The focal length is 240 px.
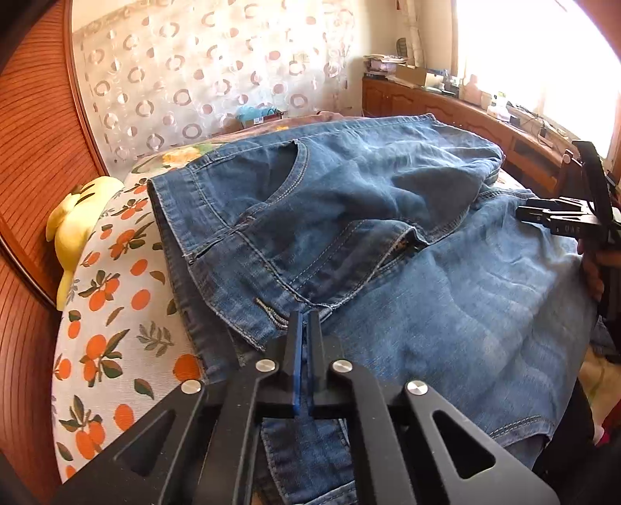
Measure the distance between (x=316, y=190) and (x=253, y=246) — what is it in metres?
0.059

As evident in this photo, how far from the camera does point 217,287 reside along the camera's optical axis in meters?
0.137

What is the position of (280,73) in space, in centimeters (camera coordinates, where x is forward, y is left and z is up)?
(150.9, 20.0, 153.1)

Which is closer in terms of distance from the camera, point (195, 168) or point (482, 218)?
point (482, 218)

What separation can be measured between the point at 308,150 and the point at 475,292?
0.719 feet

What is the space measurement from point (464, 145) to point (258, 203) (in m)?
0.377

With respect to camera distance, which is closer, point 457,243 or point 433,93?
point 457,243

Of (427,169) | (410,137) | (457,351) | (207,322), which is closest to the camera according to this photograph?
(457,351)

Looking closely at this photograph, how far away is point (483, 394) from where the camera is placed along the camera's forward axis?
0.283 feet

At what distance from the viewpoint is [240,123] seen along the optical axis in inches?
66.35

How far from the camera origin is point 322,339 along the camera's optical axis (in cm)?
9.3

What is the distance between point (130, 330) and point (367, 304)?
175 mm

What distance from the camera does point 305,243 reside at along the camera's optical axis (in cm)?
15.4

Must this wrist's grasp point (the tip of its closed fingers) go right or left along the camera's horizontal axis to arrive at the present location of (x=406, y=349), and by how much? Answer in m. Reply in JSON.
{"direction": "right", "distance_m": 0.055}

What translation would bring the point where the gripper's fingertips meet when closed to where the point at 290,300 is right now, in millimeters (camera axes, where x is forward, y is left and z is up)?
(8, 8, 11)

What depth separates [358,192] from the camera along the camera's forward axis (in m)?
0.165

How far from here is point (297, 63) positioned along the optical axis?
4.820 feet

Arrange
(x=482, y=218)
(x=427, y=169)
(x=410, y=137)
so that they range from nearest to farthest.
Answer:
(x=482, y=218) → (x=427, y=169) → (x=410, y=137)

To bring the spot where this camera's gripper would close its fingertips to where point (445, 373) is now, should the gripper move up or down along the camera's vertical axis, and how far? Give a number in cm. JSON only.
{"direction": "down", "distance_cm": 2.5}

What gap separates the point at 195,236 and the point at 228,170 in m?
0.087

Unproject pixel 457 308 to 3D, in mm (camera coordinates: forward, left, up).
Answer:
(129, -98, -31)

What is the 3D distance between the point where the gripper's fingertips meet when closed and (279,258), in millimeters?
43

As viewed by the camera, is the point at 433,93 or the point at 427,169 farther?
the point at 433,93

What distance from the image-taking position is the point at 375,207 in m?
0.165

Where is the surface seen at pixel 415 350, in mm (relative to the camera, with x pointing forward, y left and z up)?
(113, -60, -49)

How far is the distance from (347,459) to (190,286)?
14.9 cm

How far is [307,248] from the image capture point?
0.154 meters
